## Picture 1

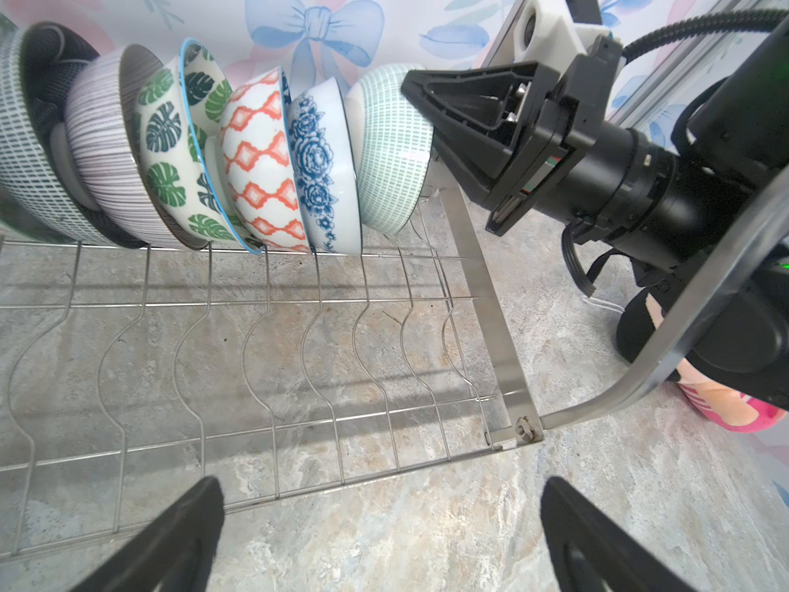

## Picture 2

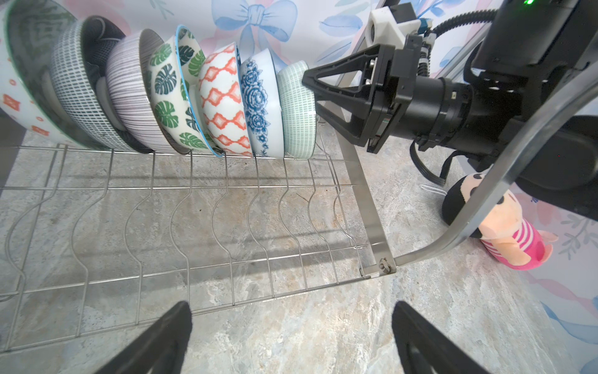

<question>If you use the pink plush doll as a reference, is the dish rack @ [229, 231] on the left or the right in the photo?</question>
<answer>left</answer>
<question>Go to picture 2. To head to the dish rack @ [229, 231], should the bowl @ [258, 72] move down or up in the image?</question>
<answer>down</answer>
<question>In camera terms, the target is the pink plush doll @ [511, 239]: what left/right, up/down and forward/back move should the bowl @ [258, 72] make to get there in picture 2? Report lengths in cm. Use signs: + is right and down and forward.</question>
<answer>[39.1, 18.5, 13.0]</answer>
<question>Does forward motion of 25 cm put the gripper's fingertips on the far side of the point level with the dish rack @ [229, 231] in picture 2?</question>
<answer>yes</answer>
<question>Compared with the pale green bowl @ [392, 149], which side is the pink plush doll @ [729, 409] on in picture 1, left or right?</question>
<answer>right</answer>
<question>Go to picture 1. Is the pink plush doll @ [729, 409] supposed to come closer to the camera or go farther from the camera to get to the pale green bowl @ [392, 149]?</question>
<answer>closer</answer>
